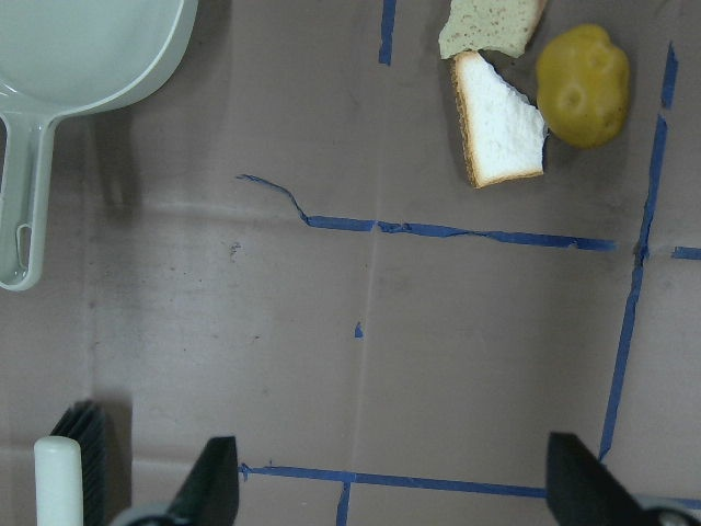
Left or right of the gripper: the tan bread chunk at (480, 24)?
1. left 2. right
2. right

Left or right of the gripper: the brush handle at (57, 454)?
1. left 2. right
1. left

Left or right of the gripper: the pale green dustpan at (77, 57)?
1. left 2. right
1. left

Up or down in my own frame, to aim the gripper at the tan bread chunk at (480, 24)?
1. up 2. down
1. up

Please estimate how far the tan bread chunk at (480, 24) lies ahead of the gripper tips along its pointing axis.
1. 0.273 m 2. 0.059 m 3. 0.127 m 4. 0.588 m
1. 0.273 m

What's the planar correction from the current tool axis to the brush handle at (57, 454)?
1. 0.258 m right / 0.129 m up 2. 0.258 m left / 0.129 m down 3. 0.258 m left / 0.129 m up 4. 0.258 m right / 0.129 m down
2. 0.258 m left / 0.129 m down

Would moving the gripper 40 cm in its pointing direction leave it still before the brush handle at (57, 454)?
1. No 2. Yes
1. No

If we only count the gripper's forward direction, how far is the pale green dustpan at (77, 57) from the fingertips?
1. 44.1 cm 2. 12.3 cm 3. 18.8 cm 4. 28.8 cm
4. 28.8 cm

